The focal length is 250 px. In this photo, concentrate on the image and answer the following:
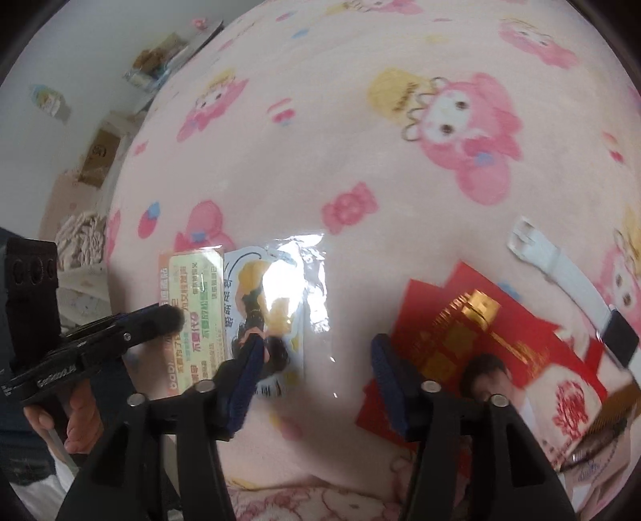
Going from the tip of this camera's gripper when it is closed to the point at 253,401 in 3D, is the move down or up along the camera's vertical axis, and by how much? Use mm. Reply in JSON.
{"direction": "down", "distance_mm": 47}

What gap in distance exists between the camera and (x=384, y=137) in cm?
12.2

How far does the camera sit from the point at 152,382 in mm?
157

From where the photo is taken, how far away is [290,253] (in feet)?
0.46

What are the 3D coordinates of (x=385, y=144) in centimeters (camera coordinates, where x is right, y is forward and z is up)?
(3.8, 12.2, 7.3)

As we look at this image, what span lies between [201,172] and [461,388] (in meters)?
0.22

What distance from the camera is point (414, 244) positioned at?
117 millimetres

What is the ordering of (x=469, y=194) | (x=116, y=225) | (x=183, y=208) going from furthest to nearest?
(x=116, y=225), (x=183, y=208), (x=469, y=194)

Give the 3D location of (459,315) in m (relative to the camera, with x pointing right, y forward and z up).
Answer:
(0.069, 0.104, -0.020)

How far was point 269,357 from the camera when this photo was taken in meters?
0.14

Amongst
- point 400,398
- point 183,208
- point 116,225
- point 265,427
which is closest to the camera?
point 400,398

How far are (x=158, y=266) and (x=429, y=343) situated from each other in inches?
7.58

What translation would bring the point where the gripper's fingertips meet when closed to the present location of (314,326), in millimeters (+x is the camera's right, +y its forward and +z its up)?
(-3, 4, 8)

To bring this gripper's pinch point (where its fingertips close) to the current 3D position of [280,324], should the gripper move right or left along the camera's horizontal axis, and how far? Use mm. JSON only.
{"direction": "left", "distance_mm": 22}

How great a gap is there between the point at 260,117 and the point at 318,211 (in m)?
0.09

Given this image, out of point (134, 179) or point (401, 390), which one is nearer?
point (401, 390)

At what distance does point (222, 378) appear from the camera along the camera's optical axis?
0.08 metres

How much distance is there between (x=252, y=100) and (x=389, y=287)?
171mm

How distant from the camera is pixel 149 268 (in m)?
0.17

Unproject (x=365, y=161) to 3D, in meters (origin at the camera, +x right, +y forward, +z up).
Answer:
(0.027, 0.127, 0.063)

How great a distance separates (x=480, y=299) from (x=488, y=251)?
0.02m

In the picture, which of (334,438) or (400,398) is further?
(334,438)

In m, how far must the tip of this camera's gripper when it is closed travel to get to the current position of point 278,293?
0.04

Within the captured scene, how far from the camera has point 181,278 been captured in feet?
0.52

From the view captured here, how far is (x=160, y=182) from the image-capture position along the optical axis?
0.592 feet

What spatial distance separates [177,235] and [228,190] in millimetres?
54

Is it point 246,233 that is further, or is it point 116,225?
point 116,225
